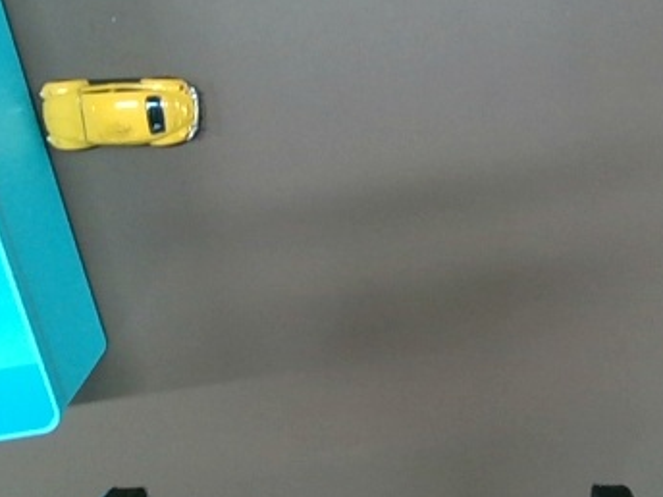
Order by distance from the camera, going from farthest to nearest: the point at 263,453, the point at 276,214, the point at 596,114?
the point at 263,453 → the point at 276,214 → the point at 596,114

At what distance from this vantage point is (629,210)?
0.524m

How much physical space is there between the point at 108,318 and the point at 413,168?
263mm

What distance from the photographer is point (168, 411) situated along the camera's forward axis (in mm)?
620

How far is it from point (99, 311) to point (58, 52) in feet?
0.638

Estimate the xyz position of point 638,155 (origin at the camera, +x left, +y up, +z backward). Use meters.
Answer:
(-0.220, 0.067, -0.511)

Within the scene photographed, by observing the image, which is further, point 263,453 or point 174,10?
point 263,453

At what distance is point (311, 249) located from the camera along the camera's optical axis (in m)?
0.563

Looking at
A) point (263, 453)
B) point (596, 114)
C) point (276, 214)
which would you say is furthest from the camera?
point (263, 453)

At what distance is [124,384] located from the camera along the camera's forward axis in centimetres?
61.7

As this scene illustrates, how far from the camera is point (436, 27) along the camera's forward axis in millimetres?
502

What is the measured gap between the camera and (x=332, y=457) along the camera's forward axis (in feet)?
2.022

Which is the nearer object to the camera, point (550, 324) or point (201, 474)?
point (550, 324)

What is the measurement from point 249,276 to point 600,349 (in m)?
0.274

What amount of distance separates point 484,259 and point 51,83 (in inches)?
12.97

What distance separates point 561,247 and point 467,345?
10.5 cm

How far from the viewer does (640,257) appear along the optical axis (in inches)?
21.01

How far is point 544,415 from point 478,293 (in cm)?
11.7

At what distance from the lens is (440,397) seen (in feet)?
1.932

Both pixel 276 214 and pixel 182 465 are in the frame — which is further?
pixel 182 465

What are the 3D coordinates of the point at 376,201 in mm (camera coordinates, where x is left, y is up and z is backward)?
(-34, 35, -545)

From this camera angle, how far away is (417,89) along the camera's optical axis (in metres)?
0.516

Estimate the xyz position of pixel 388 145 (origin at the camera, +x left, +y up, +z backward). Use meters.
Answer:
(-0.041, 0.074, -0.531)
